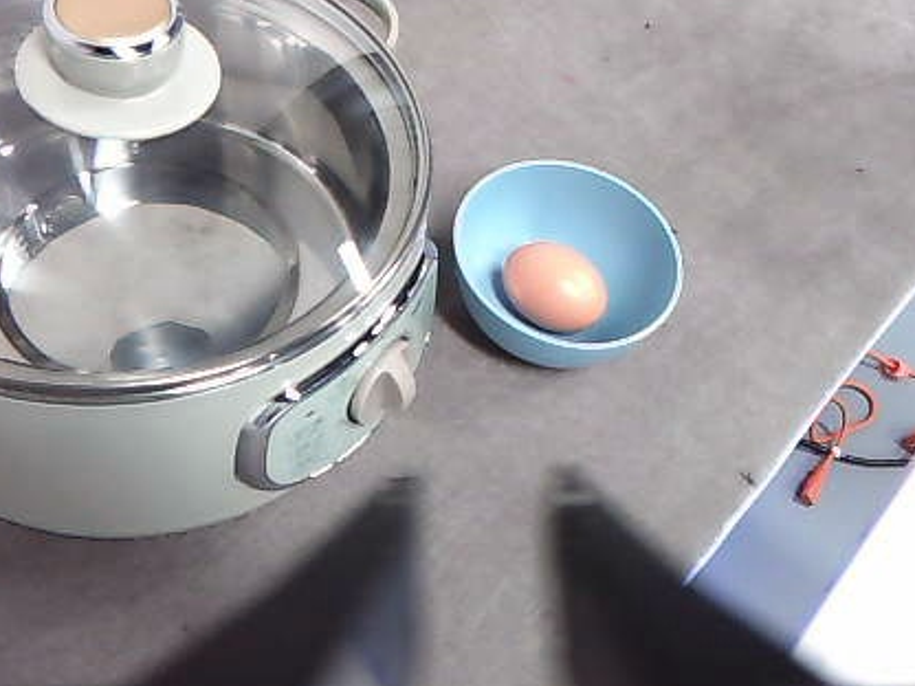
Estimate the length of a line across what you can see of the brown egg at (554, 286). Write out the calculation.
Actual size: about 5.4 cm
Endpoints: (524, 246), (586, 329)
Apparent size = sqrt((586 - 524)^2 + (329 - 246)^2) = 104 px
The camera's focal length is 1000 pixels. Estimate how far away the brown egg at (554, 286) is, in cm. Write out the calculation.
Distance = focal length * actual size / apparent size = 1000 * 5.4 / 104 = 51.9 cm
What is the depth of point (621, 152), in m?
0.623
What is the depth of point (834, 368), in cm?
55.2
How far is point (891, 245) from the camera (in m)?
0.614
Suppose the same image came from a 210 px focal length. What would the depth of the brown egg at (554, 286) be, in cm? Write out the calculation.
Distance = focal length * actual size / apparent size = 210 * 5.4 / 104 = 10.9 cm
